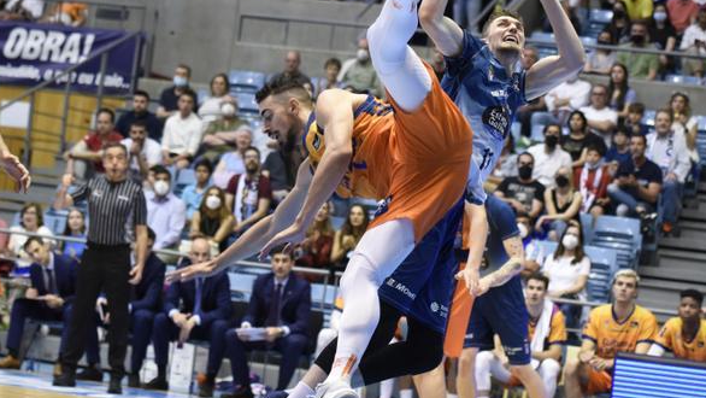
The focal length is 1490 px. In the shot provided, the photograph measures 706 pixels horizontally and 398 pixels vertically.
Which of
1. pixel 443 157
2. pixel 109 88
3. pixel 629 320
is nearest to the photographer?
pixel 443 157

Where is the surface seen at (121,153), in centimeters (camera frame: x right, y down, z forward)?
(-200, -39, 1279)

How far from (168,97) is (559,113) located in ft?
15.6

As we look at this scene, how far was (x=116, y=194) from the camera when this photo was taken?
12615 millimetres

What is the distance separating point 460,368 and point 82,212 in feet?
22.7

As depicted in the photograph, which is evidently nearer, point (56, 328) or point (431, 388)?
point (431, 388)

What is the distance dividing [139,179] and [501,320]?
712cm

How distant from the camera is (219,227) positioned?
50.2 ft

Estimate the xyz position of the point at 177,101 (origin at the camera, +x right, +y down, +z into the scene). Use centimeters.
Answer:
(-212, -117, 1791)

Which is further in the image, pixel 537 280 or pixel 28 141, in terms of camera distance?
pixel 28 141

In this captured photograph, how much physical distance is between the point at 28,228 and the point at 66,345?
11.4ft

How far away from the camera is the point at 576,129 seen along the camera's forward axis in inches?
618

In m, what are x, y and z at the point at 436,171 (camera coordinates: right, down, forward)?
(0.34, -0.11, 6.05)

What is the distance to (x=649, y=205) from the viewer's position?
1540 centimetres

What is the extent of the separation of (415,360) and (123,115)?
11987mm

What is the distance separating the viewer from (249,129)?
16.9 metres

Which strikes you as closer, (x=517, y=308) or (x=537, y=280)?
(x=517, y=308)

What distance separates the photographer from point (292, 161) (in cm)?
1294

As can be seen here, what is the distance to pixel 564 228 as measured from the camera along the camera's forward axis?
1461 centimetres

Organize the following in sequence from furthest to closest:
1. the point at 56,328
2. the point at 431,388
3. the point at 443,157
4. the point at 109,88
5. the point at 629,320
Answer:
the point at 109,88 → the point at 56,328 → the point at 629,320 → the point at 431,388 → the point at 443,157

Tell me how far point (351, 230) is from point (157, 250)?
192 centimetres

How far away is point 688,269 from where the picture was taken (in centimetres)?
1558

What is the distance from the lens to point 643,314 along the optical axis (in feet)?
42.0
